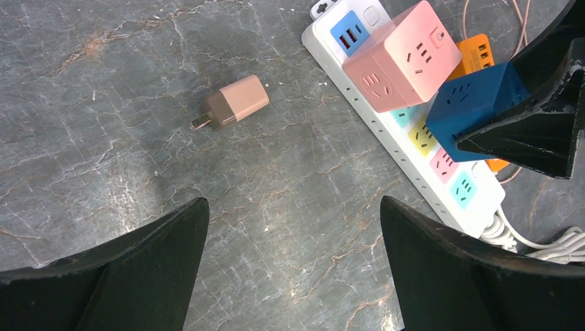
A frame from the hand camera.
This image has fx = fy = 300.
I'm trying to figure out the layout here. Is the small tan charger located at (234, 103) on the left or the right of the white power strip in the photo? left
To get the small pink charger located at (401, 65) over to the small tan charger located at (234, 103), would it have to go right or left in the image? left
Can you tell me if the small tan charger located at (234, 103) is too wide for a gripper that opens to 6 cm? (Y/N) N
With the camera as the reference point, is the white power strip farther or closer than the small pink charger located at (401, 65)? farther
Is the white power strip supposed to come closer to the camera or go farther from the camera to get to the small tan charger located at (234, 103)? closer
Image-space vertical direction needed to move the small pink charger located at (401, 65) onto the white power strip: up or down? down
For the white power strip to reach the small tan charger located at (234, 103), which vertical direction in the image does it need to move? up
